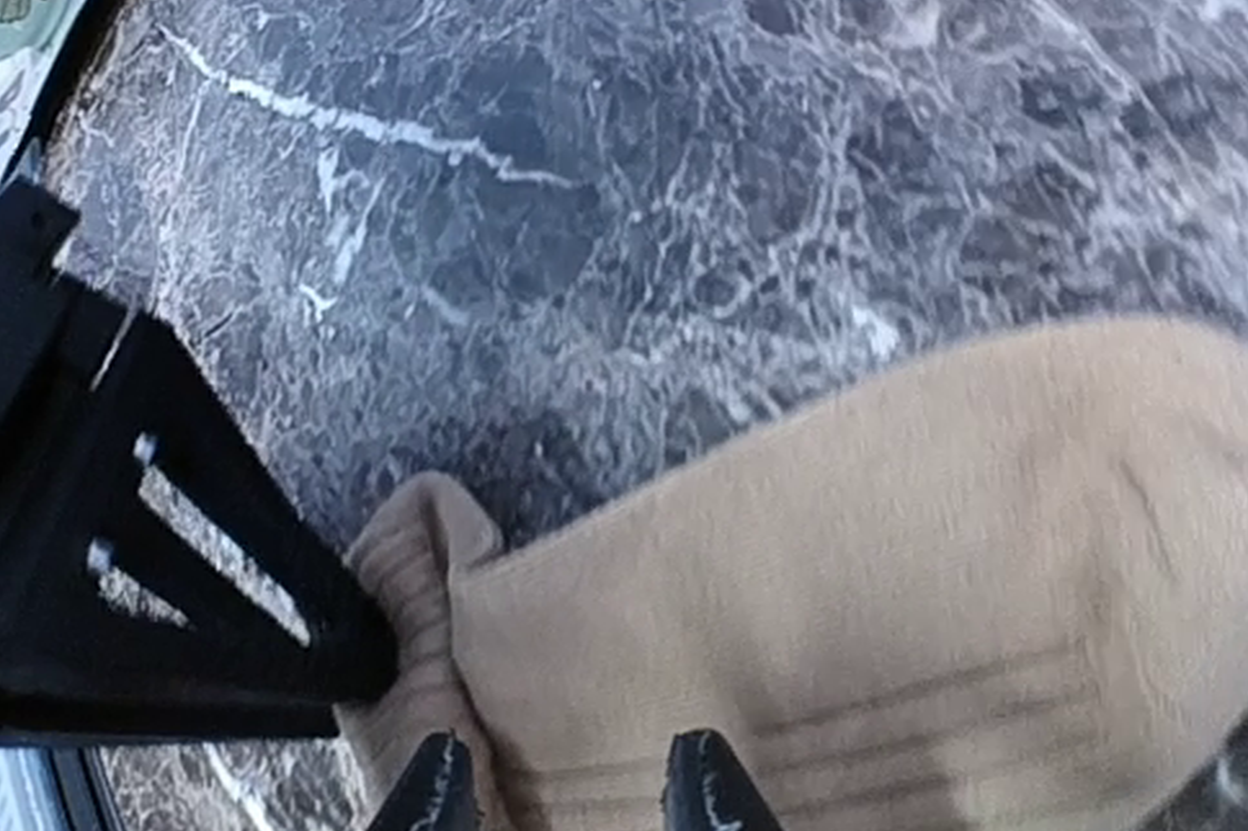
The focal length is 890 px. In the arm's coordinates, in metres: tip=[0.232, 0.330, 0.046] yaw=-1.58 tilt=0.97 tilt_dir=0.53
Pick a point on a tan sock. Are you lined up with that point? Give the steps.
Tan sock: pixel (973, 600)
Spot straight below the gripper: (713, 738)
Gap right in the picture ≈ 0.040 m
Gap up in the picture ≈ 0.017 m
Picture right, in the arm's axes = (cos(yaw), sin(yaw)) = (cos(-1.58), sin(-1.58)) = (-0.009, -1.000)
Picture up, in the arm's axes = (-sin(yaw), cos(yaw)) = (1.000, -0.009)
Move = gap right * picture right + gap up * picture up = 0.040 * (-0.009, -1.000) + 0.017 * (1.000, -0.009) = (0.017, -0.040) m
New position = tip + move = (0.232, 0.330) + (0.017, -0.040) = (0.249, 0.290) m
Length of the move = sqrt(0.017^2 + (-0.040)^2) = 0.043 m
Lined up (within 0.02 m)? 0.043 >= 0.02, so no
